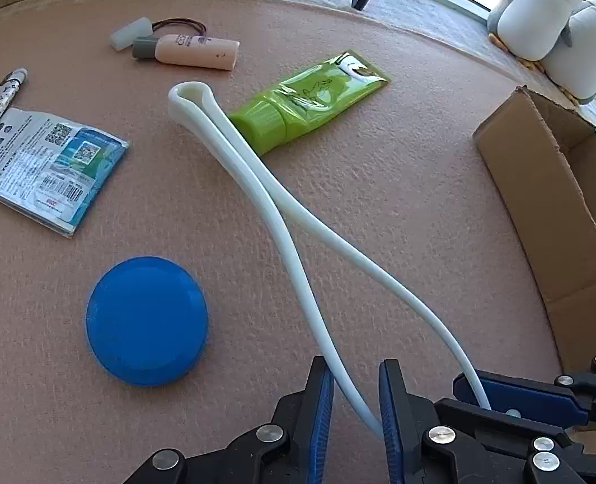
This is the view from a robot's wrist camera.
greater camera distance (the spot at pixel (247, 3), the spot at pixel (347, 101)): The spot at pixel (247, 3)
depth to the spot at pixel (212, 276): 0.146 meters
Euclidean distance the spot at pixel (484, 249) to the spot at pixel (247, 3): 0.289 meters
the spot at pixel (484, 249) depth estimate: 0.198 meters
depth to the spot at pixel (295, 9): 0.273 meters
